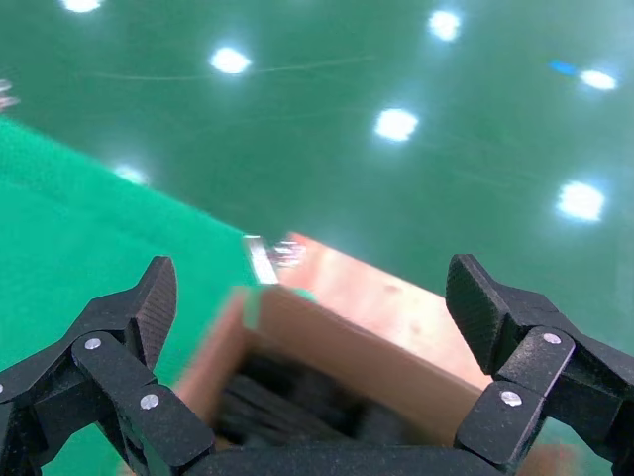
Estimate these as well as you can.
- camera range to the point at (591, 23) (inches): 28.1
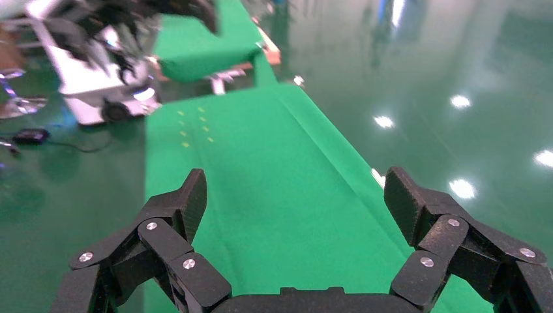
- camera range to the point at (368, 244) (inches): 20.7
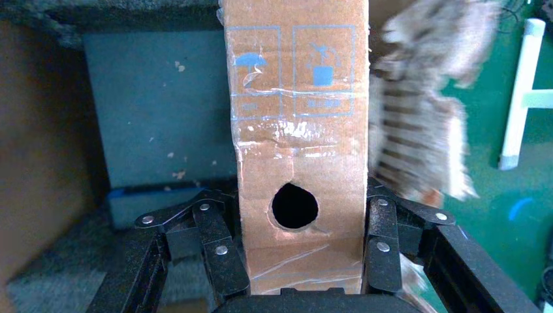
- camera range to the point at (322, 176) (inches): 4.3
